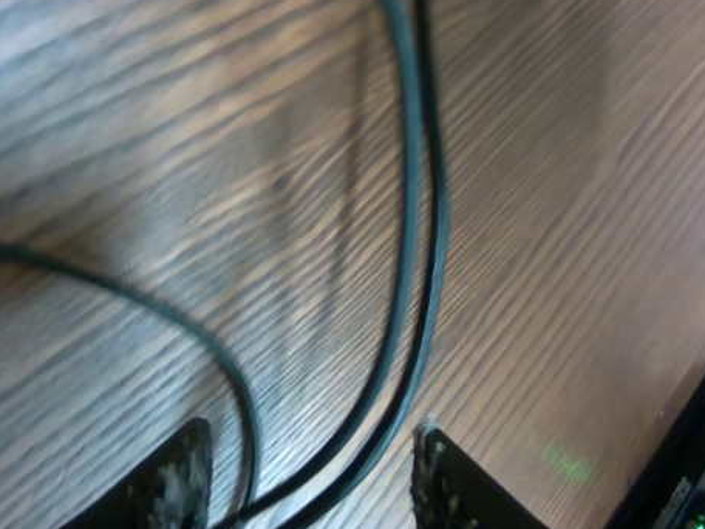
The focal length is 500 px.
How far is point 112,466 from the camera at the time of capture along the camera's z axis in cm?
13.4

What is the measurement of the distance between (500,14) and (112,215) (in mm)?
160

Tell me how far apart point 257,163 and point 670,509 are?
319 mm

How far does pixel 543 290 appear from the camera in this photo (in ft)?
0.780

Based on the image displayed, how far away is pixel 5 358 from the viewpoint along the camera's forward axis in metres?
0.116

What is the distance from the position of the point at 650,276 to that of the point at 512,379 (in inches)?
4.77

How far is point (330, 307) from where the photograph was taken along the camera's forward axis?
169mm

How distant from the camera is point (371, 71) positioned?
6.51 inches

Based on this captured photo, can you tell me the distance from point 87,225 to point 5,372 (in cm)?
4.1

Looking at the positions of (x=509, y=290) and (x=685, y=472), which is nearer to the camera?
(x=509, y=290)

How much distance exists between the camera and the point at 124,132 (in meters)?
0.124

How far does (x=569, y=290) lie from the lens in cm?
24.9

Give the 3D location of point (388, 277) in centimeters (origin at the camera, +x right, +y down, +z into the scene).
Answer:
(1.3, 0.5, 18.2)

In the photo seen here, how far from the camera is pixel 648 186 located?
27.7 cm

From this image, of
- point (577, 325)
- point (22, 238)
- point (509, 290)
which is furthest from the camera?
point (577, 325)

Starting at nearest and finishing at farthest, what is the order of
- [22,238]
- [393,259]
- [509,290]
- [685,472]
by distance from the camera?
[22,238] < [393,259] < [509,290] < [685,472]

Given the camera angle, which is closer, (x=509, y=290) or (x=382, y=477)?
(x=382, y=477)

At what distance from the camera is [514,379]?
0.235 m

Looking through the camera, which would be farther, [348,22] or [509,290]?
[509,290]

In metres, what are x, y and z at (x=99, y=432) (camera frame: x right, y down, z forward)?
(-0.069, 0.046, 0.131)

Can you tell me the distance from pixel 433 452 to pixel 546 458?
21.1cm

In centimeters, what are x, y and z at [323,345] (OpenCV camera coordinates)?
(-1.0, 2.8, 17.0)
